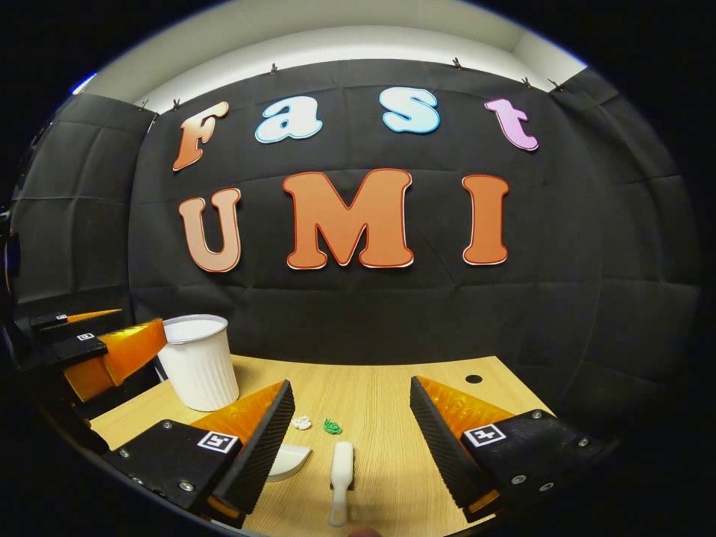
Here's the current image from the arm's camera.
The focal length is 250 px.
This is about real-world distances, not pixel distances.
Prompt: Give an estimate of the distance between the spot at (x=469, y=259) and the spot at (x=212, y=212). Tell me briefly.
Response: Best guess: 30.0 inches.

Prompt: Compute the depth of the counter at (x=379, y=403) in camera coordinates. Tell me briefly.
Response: It's 19.8 inches away.

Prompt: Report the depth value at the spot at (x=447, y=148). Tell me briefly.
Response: It's roughly 22.2 inches from the lens.

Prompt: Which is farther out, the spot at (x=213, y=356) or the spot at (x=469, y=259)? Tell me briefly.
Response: The spot at (x=469, y=259), by depth.

